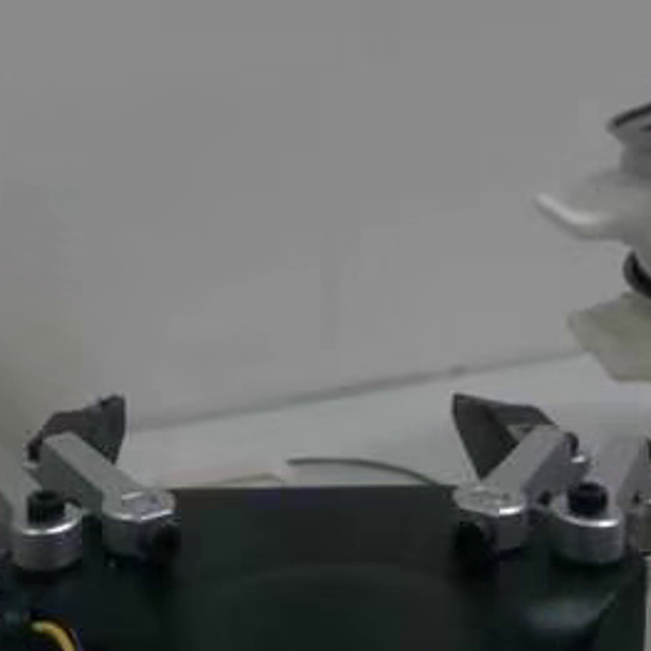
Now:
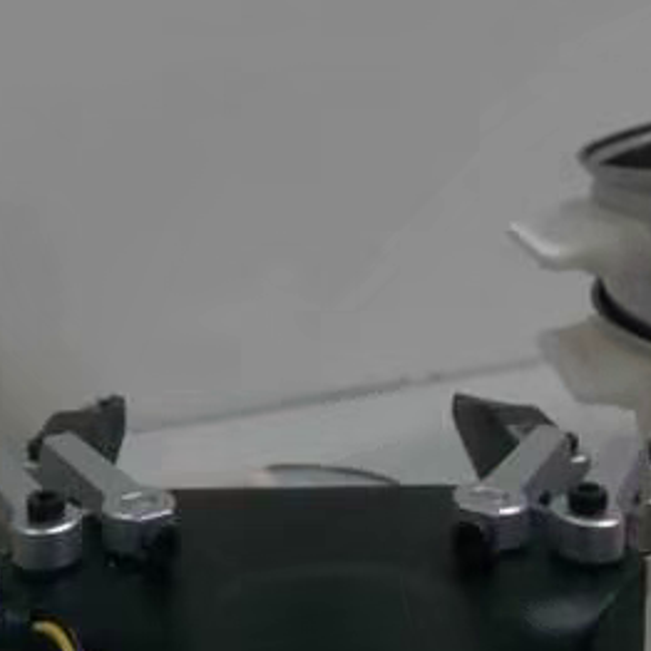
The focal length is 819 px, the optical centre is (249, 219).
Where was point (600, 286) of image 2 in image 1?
[633, 262]
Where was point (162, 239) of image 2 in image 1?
[174, 231]
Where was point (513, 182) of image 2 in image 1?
[532, 168]
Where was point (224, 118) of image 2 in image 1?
[236, 106]
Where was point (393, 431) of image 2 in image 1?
[413, 423]
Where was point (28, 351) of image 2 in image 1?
[38, 347]
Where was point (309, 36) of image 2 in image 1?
[321, 21]
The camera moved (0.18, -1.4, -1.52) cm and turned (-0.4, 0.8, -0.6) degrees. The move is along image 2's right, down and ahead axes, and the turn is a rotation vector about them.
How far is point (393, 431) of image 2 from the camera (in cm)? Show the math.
Match in image 1: (413, 423)
Lens distortion: small
Corrected for the turn = (413, 423) rotated by (0.4, -0.8, 0.6) degrees = (399, 418)
Parallax in y = 418 − 431 = -13 px
Pixels from centre = 418 − 219 = 199 px
Depth = (focal length × move down − pixels from centre × move ahead) ÷ parallax = (819 × (-1.4) − 199 × (-1.52)) ÷ (-13) = (-1146.6 − (-302.48)) ÷ (-13) = -844.12 ÷ (-13) = 64.9 cm
